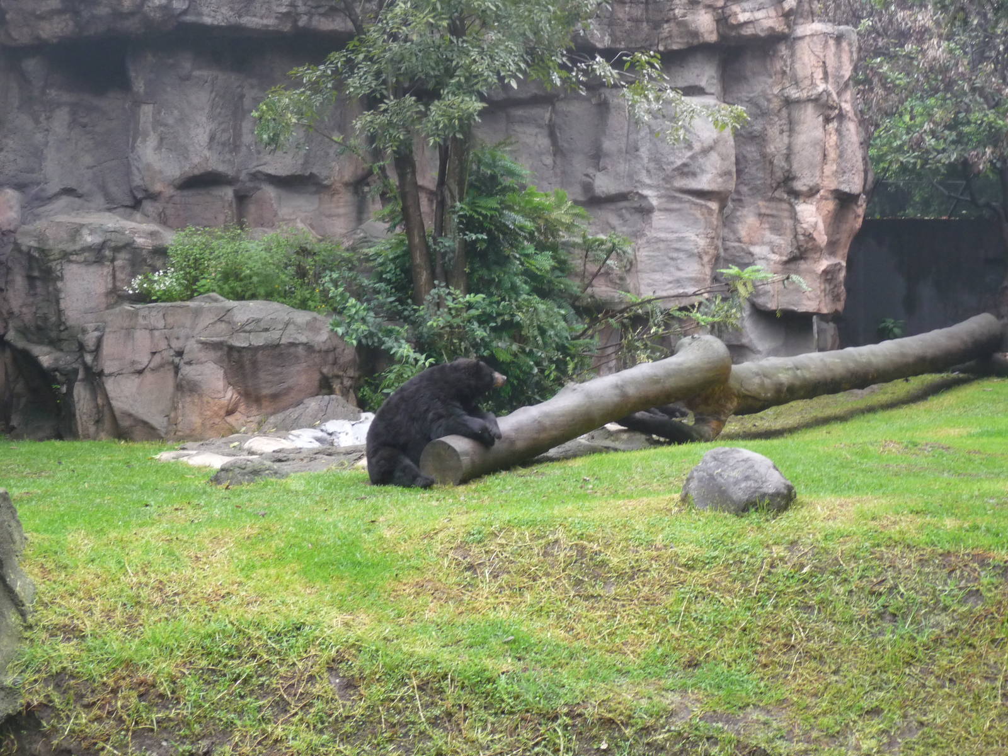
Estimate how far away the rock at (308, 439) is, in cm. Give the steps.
Endpoints: (286, 438), (331, 438)
Physical size ≈ 41.3 cm
Size in pixels = 331 - 286 = 45 px
Focal length ≈ 1690 px
Depth = focal length × physical size / size in pixels = 1690 × 41.3 / 45 = 1551.0 cm
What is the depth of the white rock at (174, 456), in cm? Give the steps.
Endpoints: (154, 456), (195, 456)
Physical size ≈ 37.5 cm
Size in pixels = 195 - 154 = 41 px
Depth = focal length × physical size / size in pixels = 1690 × 37.5 / 41 = 1545.7 cm
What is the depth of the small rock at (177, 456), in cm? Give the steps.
Endpoints: (155, 455), (195, 456)
Physical size ≈ 36.7 cm
Size in pixels = √((195 - 155)² + (456 - 455)²) = 40 px
Depth = focal length × physical size / size in pixels = 1690 × 36.7 / 40 = 1550.6 cm
